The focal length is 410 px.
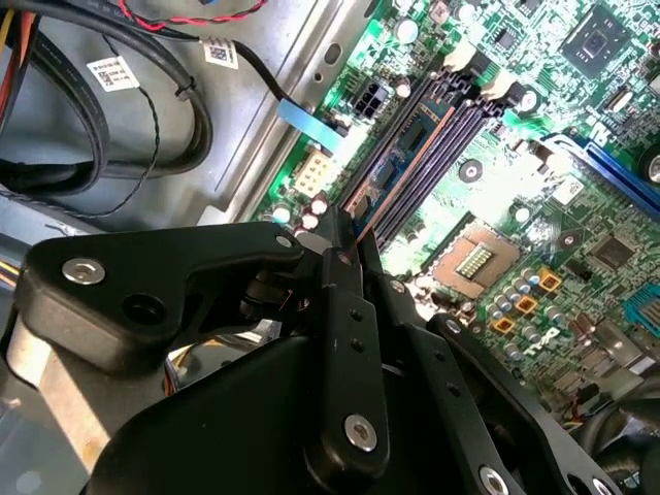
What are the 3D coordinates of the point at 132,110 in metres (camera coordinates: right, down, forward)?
(-0.093, -0.065, 0.192)

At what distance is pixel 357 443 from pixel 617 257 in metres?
0.23

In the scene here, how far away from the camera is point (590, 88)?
0.18 m

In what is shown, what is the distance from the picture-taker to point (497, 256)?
0.23 meters

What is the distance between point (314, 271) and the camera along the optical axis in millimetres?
117

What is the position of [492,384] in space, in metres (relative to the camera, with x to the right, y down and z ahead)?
(0.040, 0.033, 0.098)

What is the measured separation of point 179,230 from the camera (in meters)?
0.09

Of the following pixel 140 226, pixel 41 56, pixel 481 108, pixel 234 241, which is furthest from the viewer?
pixel 140 226

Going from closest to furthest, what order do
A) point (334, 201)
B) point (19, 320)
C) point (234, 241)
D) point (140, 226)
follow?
point (19, 320), point (234, 241), point (334, 201), point (140, 226)

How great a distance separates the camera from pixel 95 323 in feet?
0.20

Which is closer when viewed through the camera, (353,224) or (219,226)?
(219,226)

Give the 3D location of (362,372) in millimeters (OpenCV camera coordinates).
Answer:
(6, 23, 75)

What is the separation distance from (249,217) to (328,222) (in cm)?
7.2

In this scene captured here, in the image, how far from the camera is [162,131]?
19.8cm

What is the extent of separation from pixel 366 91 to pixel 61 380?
0.484ft

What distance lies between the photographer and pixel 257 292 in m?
0.10

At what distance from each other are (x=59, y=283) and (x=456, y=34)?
0.17 metres

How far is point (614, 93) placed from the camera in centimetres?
18.7

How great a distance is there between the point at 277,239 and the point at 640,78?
187mm

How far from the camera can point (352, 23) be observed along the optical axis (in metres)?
0.17

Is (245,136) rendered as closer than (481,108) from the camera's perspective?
No

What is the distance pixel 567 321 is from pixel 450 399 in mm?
221

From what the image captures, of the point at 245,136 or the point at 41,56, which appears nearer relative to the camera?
the point at 41,56
